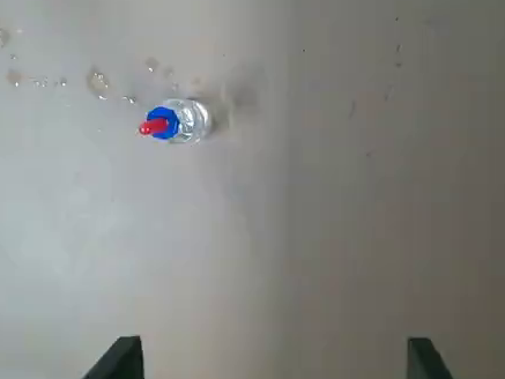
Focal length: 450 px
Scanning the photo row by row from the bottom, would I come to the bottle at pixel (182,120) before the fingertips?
No.
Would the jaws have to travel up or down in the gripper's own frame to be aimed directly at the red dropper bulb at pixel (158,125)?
Up.
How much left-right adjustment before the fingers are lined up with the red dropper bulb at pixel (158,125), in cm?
14.6 centimeters to the left.
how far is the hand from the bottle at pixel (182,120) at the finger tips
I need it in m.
0.396 meters.
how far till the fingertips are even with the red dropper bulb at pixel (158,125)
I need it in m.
0.332 meters.
